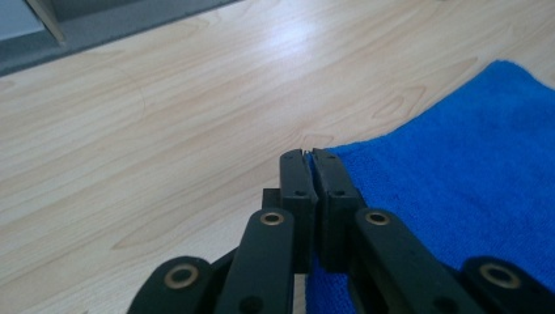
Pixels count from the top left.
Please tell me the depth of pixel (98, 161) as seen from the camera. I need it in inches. approx. 7.5in
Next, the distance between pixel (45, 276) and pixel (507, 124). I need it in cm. approx. 32.1cm
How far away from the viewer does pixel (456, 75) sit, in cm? approx. 24.7cm
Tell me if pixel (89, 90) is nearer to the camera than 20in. yes
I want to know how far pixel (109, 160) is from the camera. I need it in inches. approx. 7.6in
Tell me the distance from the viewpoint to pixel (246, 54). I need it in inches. approx. 9.9in
